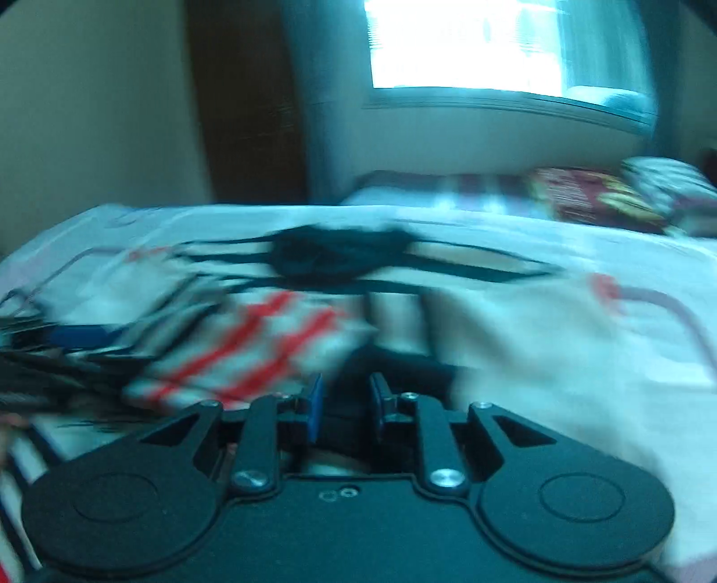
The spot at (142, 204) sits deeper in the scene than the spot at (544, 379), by 1.5 m.
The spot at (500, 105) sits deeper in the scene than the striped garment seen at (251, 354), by 1.2 m.
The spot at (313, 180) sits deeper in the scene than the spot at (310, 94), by 0.3 m.
